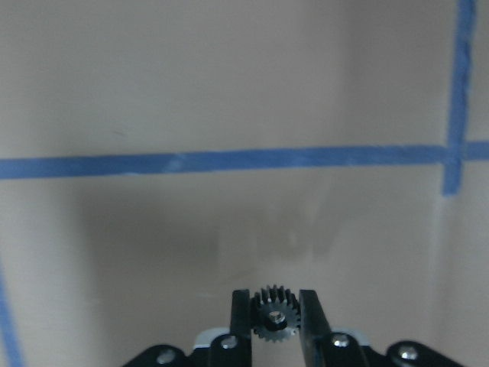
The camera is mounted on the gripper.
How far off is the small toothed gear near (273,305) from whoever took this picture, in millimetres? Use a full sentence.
From the lens, the small toothed gear near (273,305) is about 143 mm away.

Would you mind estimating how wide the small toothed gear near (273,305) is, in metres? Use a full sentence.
Side to side, the width of the small toothed gear near (273,305) is about 0.018 m.

